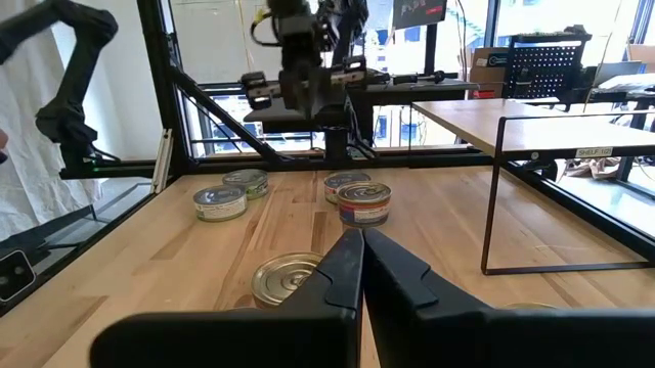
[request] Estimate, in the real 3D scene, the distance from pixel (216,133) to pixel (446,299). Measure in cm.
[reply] Around 78.9 cm.
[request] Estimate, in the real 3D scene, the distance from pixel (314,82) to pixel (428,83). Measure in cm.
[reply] Around 76.9 cm.
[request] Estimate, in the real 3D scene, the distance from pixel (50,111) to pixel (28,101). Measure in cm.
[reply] Around 173.6 cm.
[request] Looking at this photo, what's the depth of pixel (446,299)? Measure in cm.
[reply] Around 6.2 cm.
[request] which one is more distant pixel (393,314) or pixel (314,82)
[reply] Pixel (314,82).
